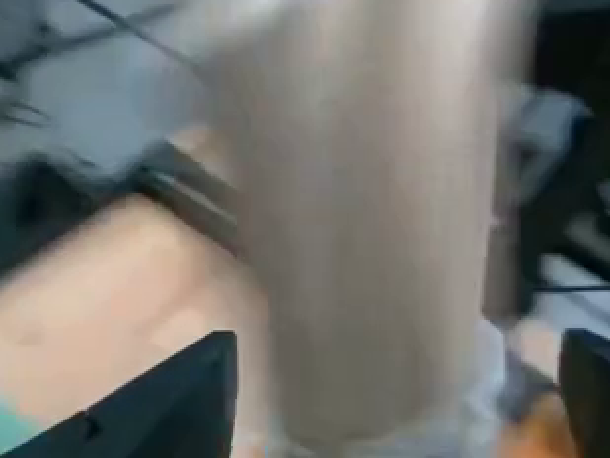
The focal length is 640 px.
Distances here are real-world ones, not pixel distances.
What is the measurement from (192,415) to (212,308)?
536 mm

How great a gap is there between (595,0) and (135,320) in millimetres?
501

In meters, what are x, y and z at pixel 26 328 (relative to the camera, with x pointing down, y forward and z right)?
(0.081, 0.528, -0.225)

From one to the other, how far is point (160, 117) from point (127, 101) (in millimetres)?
133

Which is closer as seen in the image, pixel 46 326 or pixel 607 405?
pixel 607 405

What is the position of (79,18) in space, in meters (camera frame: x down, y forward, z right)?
(-0.851, 2.641, -0.908)

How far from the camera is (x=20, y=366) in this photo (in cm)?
50.1

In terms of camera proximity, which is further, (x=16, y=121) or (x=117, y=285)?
(x=16, y=121)

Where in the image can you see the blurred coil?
(372, 216)

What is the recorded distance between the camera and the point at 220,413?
0.10 m

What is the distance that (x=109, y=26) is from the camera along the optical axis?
2.69 m

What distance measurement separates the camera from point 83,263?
59.8 cm

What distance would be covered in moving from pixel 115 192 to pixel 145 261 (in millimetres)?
88

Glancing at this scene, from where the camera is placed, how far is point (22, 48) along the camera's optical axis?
210.2 cm

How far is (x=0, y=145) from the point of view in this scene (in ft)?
6.39

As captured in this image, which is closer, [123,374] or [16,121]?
[123,374]

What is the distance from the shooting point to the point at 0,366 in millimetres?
495

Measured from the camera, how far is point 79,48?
8.164 feet
